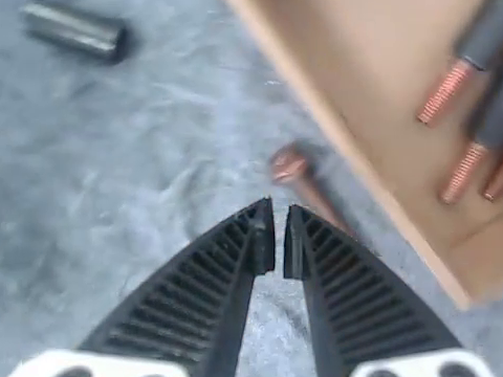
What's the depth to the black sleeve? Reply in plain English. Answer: The depth at the black sleeve is 20.0 centimetres.
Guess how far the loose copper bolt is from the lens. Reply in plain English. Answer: In camera coordinates, the loose copper bolt has a depth of 21.3 centimetres.
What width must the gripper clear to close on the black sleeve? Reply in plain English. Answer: The real-world width of the black sleeve is close to 1.7 centimetres.
